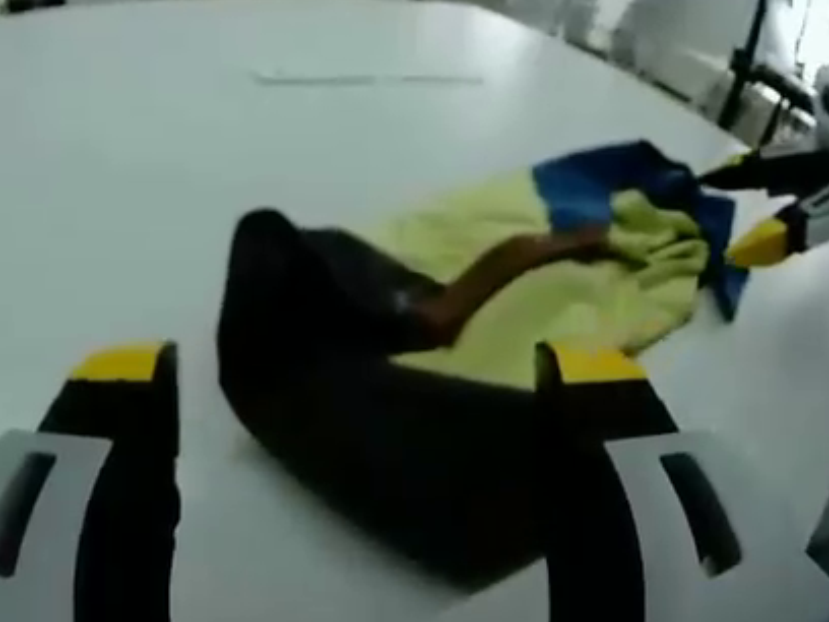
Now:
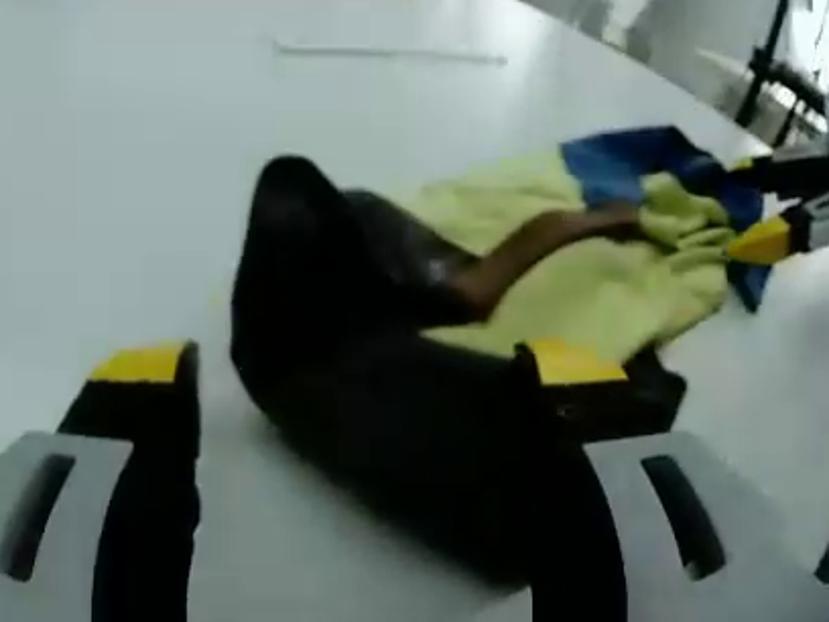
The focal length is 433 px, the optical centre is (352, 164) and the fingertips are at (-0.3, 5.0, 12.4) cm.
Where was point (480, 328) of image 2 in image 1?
[446, 352]
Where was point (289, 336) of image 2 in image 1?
[266, 368]
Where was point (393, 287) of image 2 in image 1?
[362, 317]
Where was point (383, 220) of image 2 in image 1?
[348, 256]
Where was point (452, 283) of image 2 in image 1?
[417, 311]
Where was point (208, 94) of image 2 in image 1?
[191, 129]
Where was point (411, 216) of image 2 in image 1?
[378, 249]
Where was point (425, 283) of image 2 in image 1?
[392, 312]
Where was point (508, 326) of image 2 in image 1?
[473, 349]
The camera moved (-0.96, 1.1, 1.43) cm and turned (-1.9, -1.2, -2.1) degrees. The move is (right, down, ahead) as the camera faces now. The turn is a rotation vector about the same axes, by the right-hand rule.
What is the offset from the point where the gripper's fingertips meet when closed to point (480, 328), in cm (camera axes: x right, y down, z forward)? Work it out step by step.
In image 1: (446, 352)
Lens distortion: too large to triangulate
Depth ≈ 14.9 cm
Right of the camera ≈ 4.8 cm
Down from the camera ≈ 6.1 cm
From the fingertips = (right, down, depth) − fingertips = (4.8, 6.1, 14.9) − (-0.3, 5.0, 12.4) = (5.1, 1.1, 2.5) cm
Between the fingers? no
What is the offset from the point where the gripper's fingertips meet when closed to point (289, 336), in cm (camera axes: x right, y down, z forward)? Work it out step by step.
In image 1: (266, 368)
Lens distortion: too large to triangulate
Depth ≈ 11.7 cm
Right of the camera ≈ -1.8 cm
Down from the camera ≈ 5.0 cm
From the fingertips = (right, down, depth) − fingertips = (-1.8, 5.0, 11.7) − (-0.3, 5.0, 12.4) = (-1.5, 0.0, -0.7) cm
Between the fingers? yes
